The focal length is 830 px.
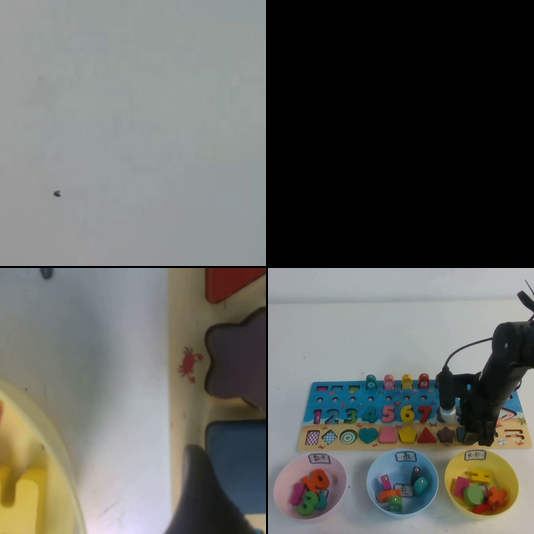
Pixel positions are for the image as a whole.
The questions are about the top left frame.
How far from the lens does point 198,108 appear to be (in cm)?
35.5

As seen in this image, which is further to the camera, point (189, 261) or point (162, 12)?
point (162, 12)

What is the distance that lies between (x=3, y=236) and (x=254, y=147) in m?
0.105

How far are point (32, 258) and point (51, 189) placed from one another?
1.27 inches

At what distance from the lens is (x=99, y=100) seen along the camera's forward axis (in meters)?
0.363

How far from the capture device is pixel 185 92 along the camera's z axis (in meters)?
0.363

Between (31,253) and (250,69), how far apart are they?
0.132 metres

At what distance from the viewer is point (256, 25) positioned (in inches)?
15.45

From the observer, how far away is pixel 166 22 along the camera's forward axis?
15.68 inches

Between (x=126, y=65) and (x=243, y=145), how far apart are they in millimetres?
72

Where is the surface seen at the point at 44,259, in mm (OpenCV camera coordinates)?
(-32, 46, 305)

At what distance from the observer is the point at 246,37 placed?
386mm

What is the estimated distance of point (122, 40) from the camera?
39.0 cm

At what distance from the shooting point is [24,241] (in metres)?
0.311

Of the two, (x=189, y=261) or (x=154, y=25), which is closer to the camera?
(x=189, y=261)

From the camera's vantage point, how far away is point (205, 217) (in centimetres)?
31.3

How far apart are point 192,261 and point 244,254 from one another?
19 millimetres

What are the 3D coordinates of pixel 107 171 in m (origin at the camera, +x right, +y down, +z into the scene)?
(-0.010, 0.016, 0.333)

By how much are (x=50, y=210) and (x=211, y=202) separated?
0.202 ft

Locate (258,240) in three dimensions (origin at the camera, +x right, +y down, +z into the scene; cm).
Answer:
(4.6, 3.9, 30.3)
